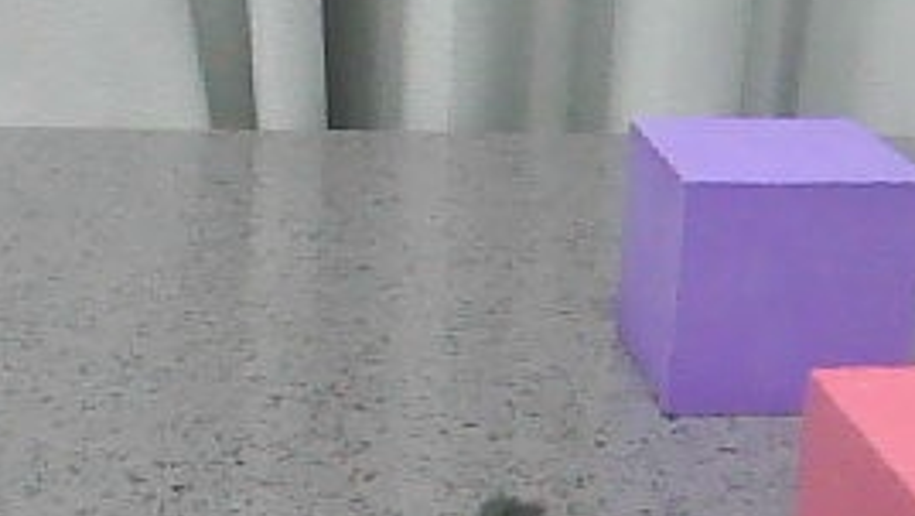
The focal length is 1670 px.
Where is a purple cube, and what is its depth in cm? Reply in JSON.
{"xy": [773, 227], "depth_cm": 39.2}
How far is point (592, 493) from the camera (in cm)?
36.5
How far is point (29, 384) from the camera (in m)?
0.410
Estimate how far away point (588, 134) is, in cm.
66.6
